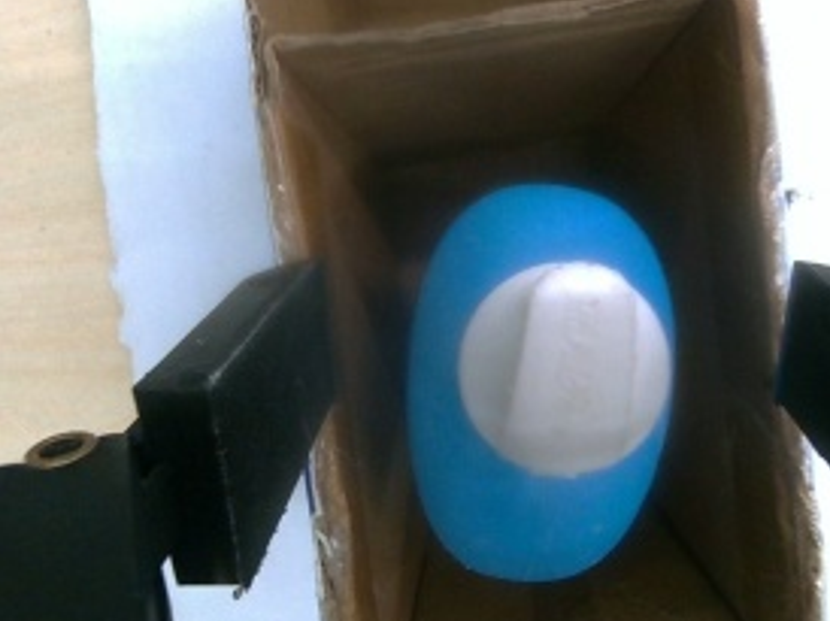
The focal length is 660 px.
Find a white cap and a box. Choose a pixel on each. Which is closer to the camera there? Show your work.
White cap: at (564, 346), depth ≈ 9.5 cm
Box: at (498, 49), depth ≈ 14.4 cm
Depths: 9.5 < 14.4
Answer: white cap
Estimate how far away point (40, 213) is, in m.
0.310
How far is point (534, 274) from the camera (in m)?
0.097
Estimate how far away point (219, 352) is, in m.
0.073
